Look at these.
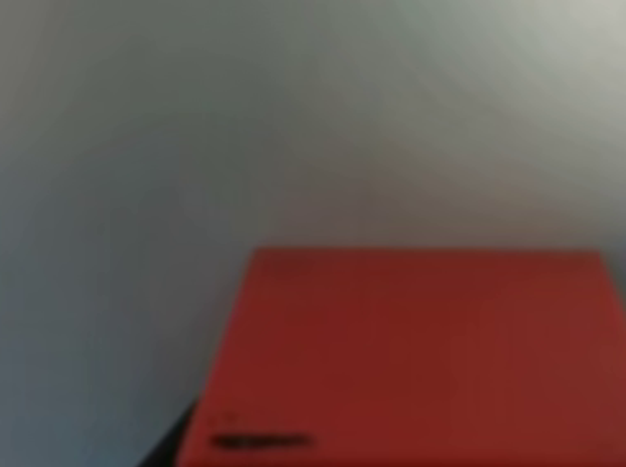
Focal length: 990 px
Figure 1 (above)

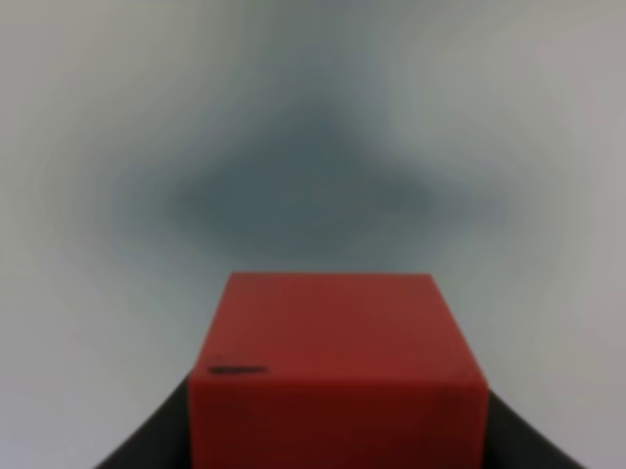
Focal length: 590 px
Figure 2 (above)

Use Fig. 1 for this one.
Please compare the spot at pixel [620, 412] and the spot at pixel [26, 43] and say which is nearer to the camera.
The spot at pixel [620, 412]
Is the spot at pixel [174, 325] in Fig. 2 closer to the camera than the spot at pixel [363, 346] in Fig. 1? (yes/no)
No
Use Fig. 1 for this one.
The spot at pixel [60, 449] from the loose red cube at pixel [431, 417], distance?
6.4 centimeters
